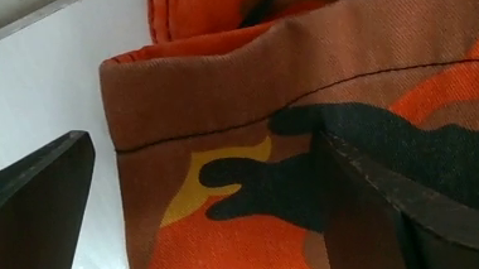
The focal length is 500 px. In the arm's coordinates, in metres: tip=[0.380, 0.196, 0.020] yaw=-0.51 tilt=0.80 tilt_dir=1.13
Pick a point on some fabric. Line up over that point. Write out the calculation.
Fabric: pixel (470, 73)
Going straight down, the gripper lands at: (198, 140)
Offset right in the picture ≈ 0.072 m
Offset up in the picture ≈ 0.020 m
Picture right, in the arm's axes = (cos(yaw), sin(yaw)) = (cos(-0.51), sin(-0.51)) = (0.873, -0.488)
Picture up, in the arm's axes = (-sin(yaw), cos(yaw)) = (0.488, 0.873)
Move = offset right * picture right + offset up * picture up = 0.072 * (0.873, -0.488) + 0.020 * (0.488, 0.873) = (0.073, -0.018) m
New position = tip + move = (0.380, 0.196) + (0.073, -0.018) = (0.453, 0.178) m
Length of the move = sqrt(0.073^2 + (-0.018)^2) = 0.075 m
Lined up to begin with (within 0.02 m)? 0.075 >= 0.02, so no
